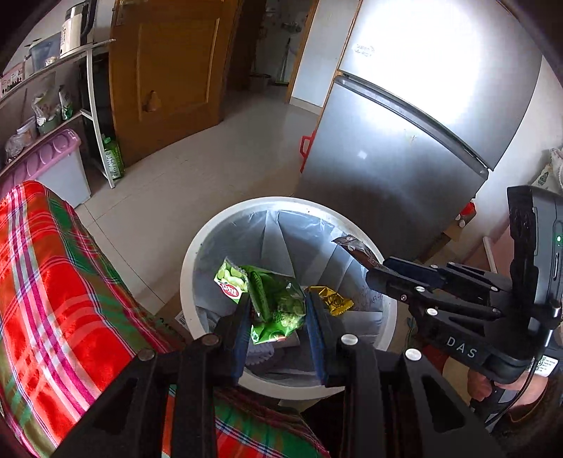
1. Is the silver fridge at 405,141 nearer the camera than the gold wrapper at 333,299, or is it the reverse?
the gold wrapper
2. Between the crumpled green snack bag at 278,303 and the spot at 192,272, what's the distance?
roughly 11.4 cm
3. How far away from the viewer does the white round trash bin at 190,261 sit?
roughly 20.2 cm
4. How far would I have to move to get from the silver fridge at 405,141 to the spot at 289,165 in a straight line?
roughly 86.7 cm
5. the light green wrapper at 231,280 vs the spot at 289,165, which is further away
the spot at 289,165
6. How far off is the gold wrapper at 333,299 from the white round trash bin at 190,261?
roughly 19.2 cm
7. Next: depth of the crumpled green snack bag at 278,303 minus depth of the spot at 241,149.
roughly -111.2 cm
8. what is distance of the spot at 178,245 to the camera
roughly 75.0 cm
